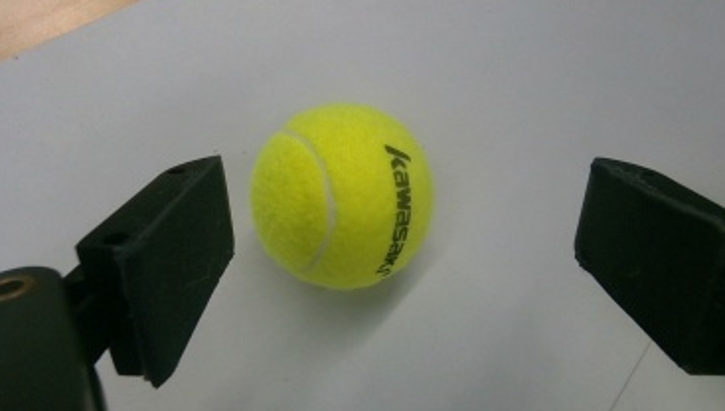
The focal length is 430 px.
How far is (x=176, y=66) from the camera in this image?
0.716 feet

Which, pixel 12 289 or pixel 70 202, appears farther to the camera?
pixel 70 202

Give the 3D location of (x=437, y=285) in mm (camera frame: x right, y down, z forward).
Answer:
(32, 34, 182)

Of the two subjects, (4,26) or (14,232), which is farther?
(4,26)

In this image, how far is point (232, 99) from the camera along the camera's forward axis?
212 mm

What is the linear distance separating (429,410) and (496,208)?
0.096m

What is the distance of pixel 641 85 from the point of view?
10.13 inches

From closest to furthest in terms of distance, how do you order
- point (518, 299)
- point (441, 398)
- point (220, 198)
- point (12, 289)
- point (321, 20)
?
point (12, 289) → point (220, 198) → point (441, 398) → point (518, 299) → point (321, 20)

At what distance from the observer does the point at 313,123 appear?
0.140 meters

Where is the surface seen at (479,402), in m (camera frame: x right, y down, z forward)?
(0.045, 0.076, 0.162)

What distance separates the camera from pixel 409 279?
0.595ft

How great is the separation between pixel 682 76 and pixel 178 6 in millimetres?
306

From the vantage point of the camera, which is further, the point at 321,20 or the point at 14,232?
the point at 321,20

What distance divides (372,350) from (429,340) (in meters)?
0.024

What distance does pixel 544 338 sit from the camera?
0.581ft

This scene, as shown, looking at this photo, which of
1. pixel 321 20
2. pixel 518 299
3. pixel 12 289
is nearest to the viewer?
pixel 12 289

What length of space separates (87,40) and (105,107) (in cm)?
4.5

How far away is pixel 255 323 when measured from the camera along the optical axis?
0.543 ft

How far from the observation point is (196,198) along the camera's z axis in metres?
0.086

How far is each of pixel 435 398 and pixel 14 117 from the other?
21.7 cm

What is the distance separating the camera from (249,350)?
0.161 metres

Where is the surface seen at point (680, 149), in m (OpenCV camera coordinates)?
(0.182, -0.032, 0.237)

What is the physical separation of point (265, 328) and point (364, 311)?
3.9 centimetres
